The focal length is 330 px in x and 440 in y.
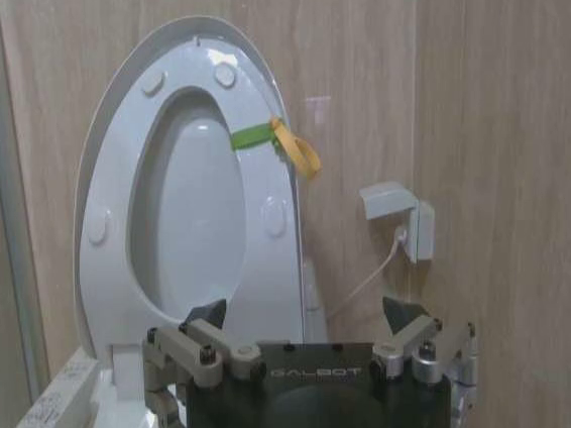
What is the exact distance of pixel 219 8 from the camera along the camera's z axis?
80.7 cm

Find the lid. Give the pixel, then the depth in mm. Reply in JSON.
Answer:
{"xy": [190, 213], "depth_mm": 598}

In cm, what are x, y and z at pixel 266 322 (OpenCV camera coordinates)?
(-3.0, 13.2, 53.0)

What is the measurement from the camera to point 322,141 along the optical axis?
851 millimetres

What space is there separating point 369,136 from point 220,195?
439 millimetres

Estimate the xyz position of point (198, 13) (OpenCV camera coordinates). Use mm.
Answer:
(-219, -377, 811)

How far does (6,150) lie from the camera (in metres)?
0.87

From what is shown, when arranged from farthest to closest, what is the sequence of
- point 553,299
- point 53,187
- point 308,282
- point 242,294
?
point 53,187 > point 308,282 > point 242,294 > point 553,299

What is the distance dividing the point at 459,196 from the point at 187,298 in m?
0.52

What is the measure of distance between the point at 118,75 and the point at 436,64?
630 mm

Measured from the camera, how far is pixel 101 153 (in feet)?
1.83

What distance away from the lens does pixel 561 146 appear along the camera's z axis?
0.35 m

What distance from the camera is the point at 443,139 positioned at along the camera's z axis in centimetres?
65.5

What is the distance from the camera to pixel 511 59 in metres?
0.43

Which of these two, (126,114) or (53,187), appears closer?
(126,114)

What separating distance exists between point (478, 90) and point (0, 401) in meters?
1.26

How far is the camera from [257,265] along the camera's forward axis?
51.4 centimetres

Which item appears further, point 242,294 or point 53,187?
point 53,187
